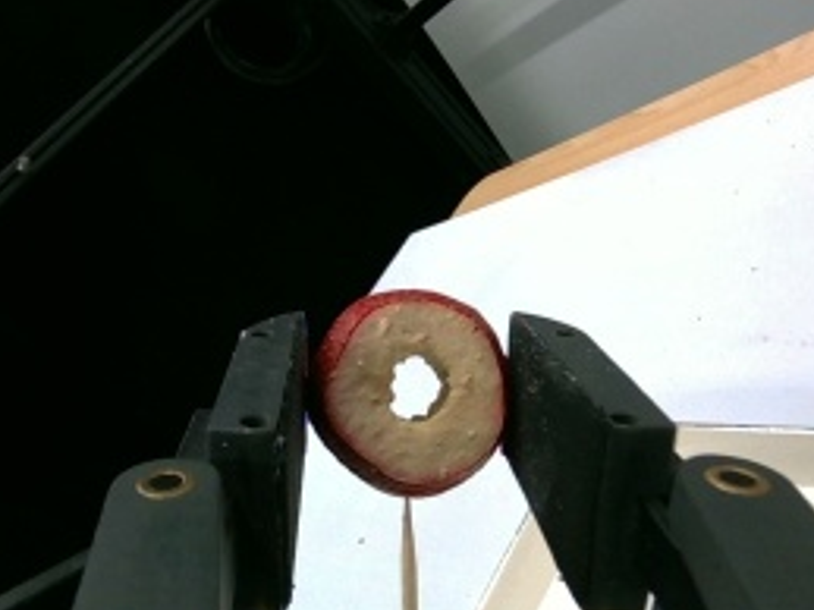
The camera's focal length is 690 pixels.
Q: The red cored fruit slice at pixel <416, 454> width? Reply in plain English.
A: 23 mm or so.
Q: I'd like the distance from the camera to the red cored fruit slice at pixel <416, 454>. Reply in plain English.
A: Somewhere near 81 mm.
